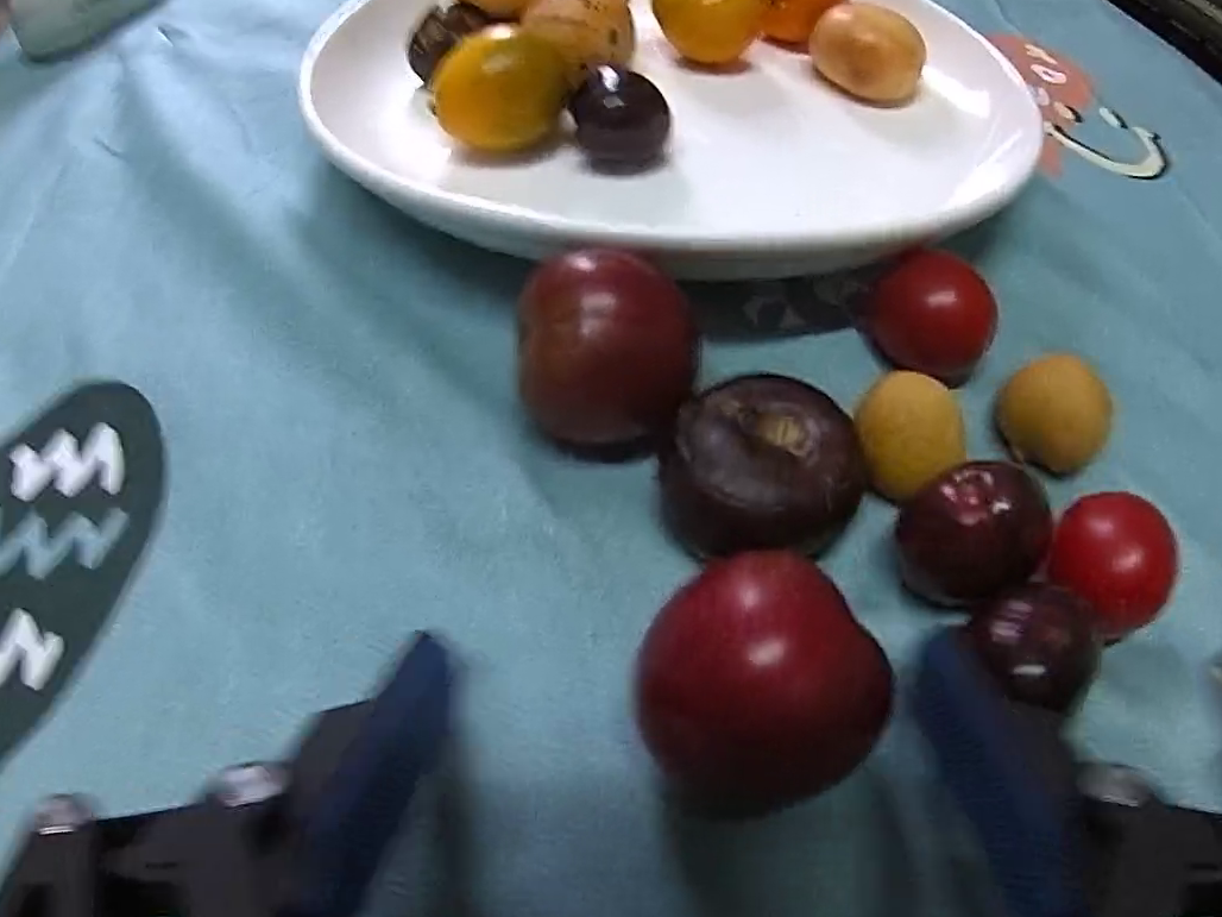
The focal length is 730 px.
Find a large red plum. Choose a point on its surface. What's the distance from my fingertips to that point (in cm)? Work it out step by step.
Where the fingertips would meet: pixel (679, 635), depth ≈ 13.1 cm
Large red plum: pixel (762, 678), depth ≈ 9.7 cm
Ahead = object depth - fingertip depth = 9.7 - 13.1 = -3.4 cm
Right of the fingertips ≈ 1.2 cm
Down from the fingertips ≈ -0.3 cm
Distance = sqrt(ahead^2 + right^2 + down^2) = sqrt((-3.4)^2 + 1.2^2 + (-0.3)^2) = 3.6 cm
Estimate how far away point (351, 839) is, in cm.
6.7
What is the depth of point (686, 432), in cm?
14.0
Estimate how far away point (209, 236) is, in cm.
19.1
